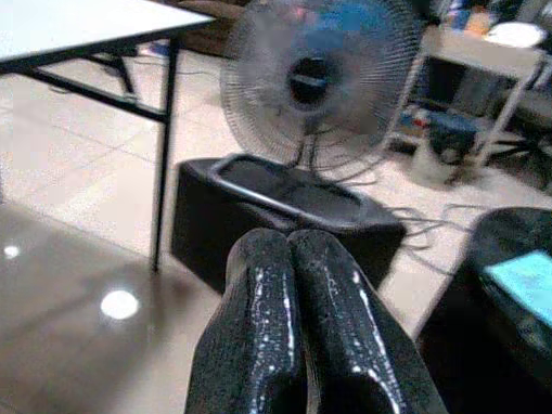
Find the depth of the point at (538, 238). I need it in millimetres.
903 millimetres

Which is at a greater distance from the camera, the point at (342, 195) or the point at (370, 64)?
the point at (342, 195)

does the camera sit more than 600 millimetres from the point at (283, 5)
Return a boolean.
true

Please tell me the depth of the point at (277, 317) as seen from the camera. I need it in millimetres.
64 millimetres

How far does the point at (210, 185) lie from the point of view of this shot? I need it in millimetres.
975 millimetres

